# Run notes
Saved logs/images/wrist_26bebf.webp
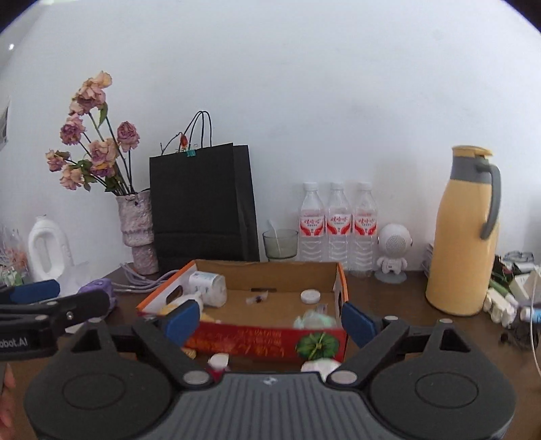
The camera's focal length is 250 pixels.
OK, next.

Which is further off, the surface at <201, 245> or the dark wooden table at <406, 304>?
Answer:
surface at <201, 245>
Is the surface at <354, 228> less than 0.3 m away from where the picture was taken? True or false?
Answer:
false
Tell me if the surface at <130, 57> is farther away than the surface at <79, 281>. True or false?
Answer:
true
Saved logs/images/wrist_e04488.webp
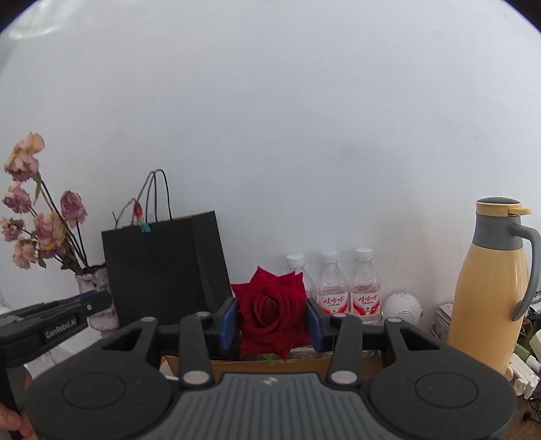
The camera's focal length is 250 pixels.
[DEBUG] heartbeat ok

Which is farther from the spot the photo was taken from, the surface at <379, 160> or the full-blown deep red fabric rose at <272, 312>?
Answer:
surface at <379, 160>
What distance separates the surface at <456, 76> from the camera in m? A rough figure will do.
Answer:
0.34
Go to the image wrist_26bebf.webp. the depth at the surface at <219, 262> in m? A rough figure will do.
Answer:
0.55
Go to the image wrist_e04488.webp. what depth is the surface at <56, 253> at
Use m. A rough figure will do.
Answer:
0.39
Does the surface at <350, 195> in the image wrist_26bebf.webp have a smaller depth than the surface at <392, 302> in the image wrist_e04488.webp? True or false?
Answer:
false
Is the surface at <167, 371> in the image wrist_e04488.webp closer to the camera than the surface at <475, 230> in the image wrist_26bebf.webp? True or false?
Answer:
false
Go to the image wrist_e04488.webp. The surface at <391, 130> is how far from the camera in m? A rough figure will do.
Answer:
0.40
